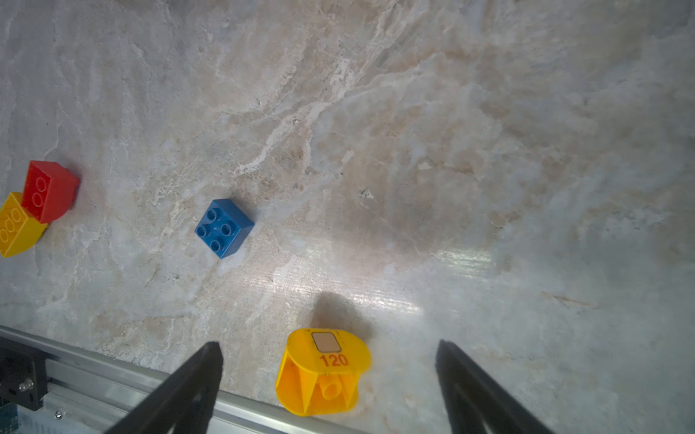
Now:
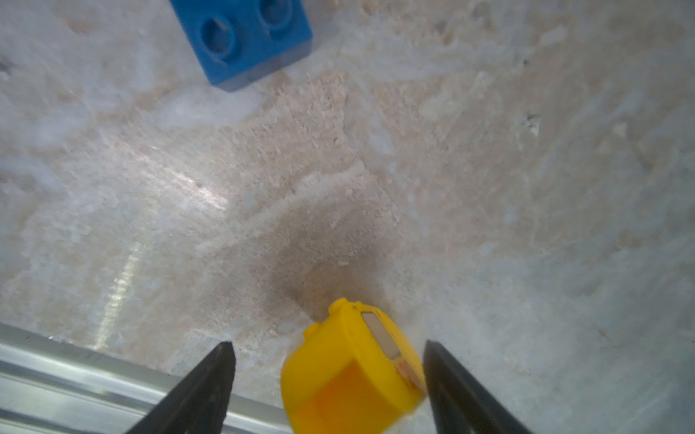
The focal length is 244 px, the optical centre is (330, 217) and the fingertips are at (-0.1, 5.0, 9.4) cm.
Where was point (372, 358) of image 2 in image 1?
[303, 354]
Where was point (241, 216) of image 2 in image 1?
[257, 300]
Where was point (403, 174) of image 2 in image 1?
[315, 250]
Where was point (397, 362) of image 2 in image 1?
[331, 353]
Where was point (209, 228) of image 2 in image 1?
[247, 311]
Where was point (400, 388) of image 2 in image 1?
[319, 365]
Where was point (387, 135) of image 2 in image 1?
[298, 237]
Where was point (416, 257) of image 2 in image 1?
[349, 290]
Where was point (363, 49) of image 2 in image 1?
[271, 211]
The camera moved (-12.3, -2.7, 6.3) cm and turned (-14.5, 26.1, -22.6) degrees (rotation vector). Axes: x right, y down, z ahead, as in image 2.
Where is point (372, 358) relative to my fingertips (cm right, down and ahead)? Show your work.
Same point in image 1: (303, 354)
Lens distortion: small
Corrected for the turn = (303, 354) rotated by (14.5, -26.1, 22.6) degrees = (139, 256)
Disparity in x = 139 - 372 = -233 px
Pixels from centre = 139 - 330 = -191 px
Depth = (focal length * move right - pixels from centre * move ahead) / disparity = (244 * (-12.3) - (-191) * 6.3) / (-233) = (-3001.2 - (-1203.3)) / (-233) = -1797.9 / (-233) = 7.7 cm
Right of the camera ≈ 1.4 cm
Down from the camera ≈ 4.2 cm
Offset = (right, down, depth) - fingertips = (1.4, 4.2, 7.7) - (-0.1, 5.0, 9.4) = (1.5, -0.8, -1.7) cm
Between the fingers? maybe
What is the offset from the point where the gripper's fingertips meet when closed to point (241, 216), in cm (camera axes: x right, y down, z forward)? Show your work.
Same point in image 1: (257, 300)
Lens distortion: small
Corrected for the turn = (257, 300) rotated by (14.5, -26.1, 22.6) degrees = (90, 182)
Disparity in x = 90 - 241 = -151 px
Pixels from centre = 90 - 330 = -240 px
Depth = (focal length * move right - pixels from centre * move ahead) / disparity = (244 * (-12.3) - (-240) * 6.3) / (-151) = (-3001.2 - (-1512)) / (-151) = -1489.2 / (-151) = 9.9 cm
Right of the camera = (x - centre x) * depth / focal length = (241 - 330) * 9.9 / 244 = -3.6 cm
Down from the camera = (y - centre y) * depth / focal length = (216 - 217) * 9.9 / 244 = 0.0 cm
Offset = (right, down, depth) - fingertips = (-3.6, 0.0, 9.9) - (-0.1, 5.0, 9.4) = (-3.5, -5.0, 0.5) cm
Between the fingers? no
